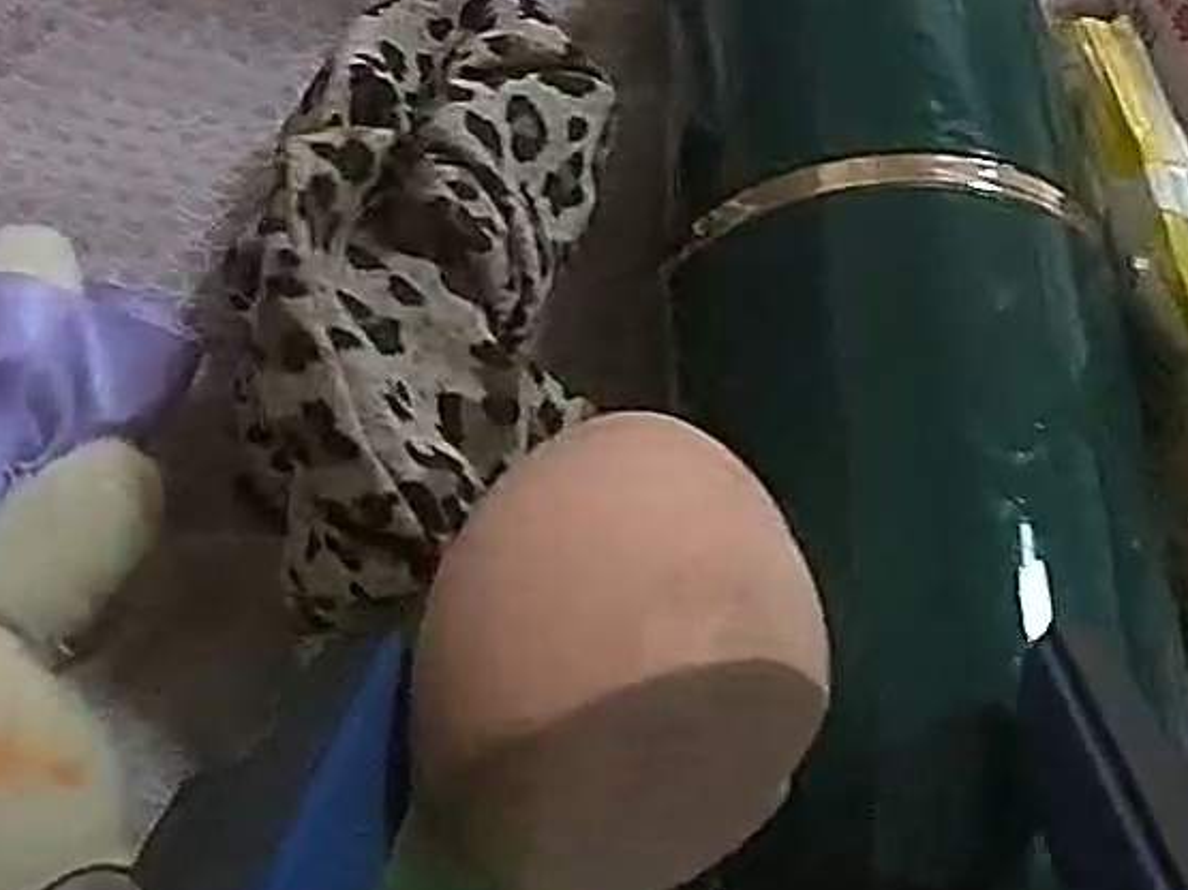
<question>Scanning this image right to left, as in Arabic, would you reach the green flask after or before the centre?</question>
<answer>Before.</answer>
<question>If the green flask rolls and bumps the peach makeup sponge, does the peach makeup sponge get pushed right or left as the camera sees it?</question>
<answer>Left.</answer>
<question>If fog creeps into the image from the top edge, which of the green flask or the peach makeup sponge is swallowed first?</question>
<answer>The green flask.</answer>
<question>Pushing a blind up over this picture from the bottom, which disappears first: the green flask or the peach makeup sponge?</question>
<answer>The peach makeup sponge.</answer>
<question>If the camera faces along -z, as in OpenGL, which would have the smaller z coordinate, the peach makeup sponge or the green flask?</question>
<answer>The green flask.</answer>
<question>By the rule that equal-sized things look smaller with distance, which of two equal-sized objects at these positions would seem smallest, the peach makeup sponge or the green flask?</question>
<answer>The green flask.</answer>
